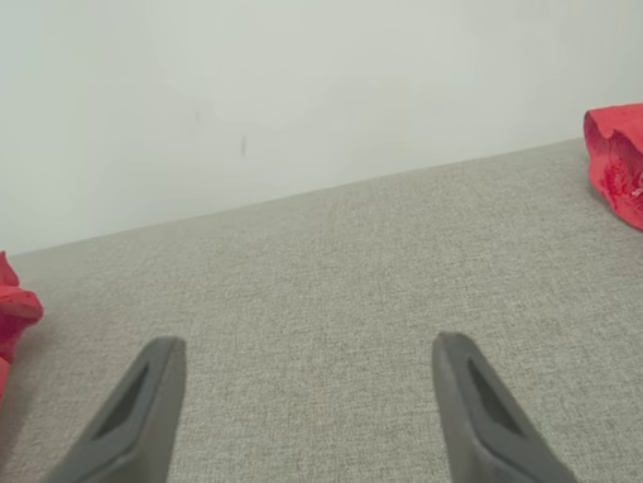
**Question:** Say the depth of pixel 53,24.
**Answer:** 0.561 m

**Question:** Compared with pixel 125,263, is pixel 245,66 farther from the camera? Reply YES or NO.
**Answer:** YES

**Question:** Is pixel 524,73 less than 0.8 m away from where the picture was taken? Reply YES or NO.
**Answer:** YES

